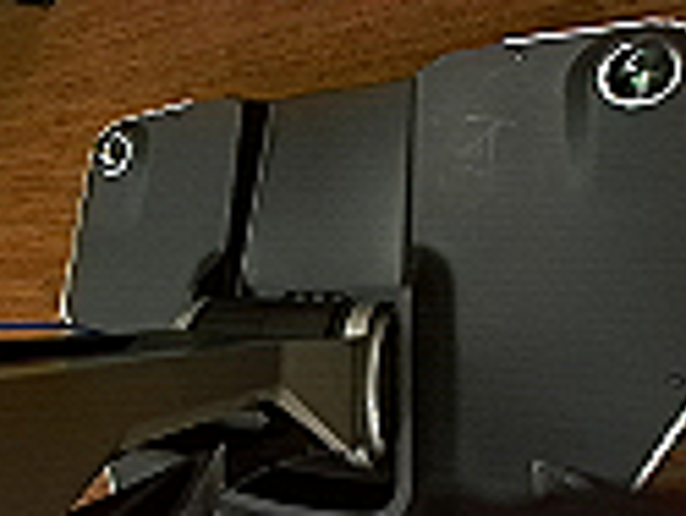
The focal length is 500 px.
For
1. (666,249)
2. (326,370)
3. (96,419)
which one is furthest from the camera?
(666,249)

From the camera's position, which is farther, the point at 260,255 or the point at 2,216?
the point at 2,216

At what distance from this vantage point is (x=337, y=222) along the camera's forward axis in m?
0.501

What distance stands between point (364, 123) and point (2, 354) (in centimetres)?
41.8

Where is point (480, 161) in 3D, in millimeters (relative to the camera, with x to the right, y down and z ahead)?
(116, -82, 433)

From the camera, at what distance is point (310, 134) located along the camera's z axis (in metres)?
0.549

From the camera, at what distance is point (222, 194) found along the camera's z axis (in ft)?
1.701

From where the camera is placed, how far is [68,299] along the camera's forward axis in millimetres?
575

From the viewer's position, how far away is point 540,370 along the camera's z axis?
0.384 meters

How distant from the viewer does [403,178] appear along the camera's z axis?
0.489m

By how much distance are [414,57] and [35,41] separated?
2.854 feet

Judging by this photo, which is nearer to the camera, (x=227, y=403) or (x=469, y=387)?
(x=227, y=403)

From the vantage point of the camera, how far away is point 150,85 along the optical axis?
0.900m

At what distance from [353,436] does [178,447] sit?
111 mm

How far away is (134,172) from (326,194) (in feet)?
0.789

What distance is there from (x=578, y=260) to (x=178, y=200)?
0.397 meters

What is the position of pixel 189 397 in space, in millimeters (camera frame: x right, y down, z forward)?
(-63, 57, 199)

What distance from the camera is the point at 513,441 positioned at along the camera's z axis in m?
0.378

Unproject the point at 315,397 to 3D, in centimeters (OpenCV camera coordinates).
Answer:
(-1.6, 8.1, 28.8)

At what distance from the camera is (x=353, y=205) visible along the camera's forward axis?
500mm

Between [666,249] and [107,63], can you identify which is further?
[107,63]

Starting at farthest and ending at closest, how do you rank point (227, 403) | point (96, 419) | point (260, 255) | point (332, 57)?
point (332, 57) → point (260, 255) → point (227, 403) → point (96, 419)

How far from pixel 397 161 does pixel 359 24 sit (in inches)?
14.32
